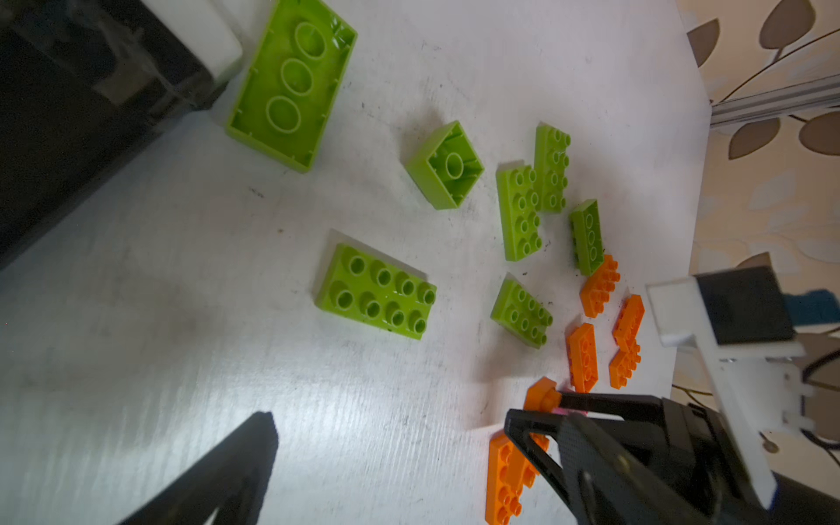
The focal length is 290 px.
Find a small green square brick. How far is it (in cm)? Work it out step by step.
Position in the image: (444, 168)
Opposite edges: (427, 139), (466, 194)
Span in the image = √((466 - 427)² + (194 - 139)²) = 67 px
Real span ≈ 3.5 cm
Depth = focal length × real span / span in the image = 290 × 3.5 / 67 = 15.1 cm
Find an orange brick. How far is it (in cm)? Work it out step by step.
Position in the image: (599, 287)
Opposite edges: (585, 313), (614, 260)
Span in the image = √((614 - 585)² + (313 - 260)²) = 60 px
Real span ≈ 6.5 cm
Depth = focal length × real span / span in the image = 290 × 6.5 / 60 = 31.4 cm
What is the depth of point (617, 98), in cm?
32.1
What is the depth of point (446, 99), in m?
0.18
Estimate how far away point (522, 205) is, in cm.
21.2
